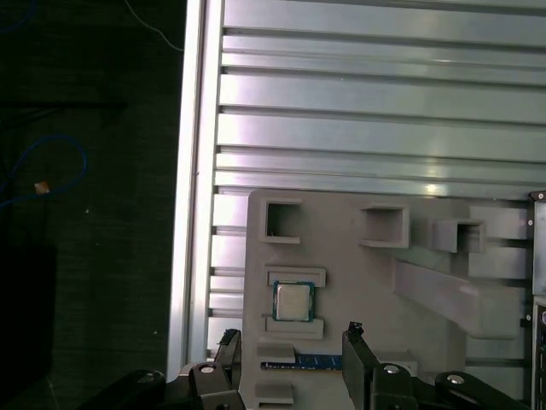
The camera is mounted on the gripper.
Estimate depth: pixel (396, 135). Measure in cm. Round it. 34 centimeters or so.
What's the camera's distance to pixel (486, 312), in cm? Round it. Close to 19 centimeters.
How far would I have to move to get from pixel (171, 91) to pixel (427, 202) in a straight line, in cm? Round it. Straight line: 108 centimeters.
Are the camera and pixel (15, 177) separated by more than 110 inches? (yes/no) No.
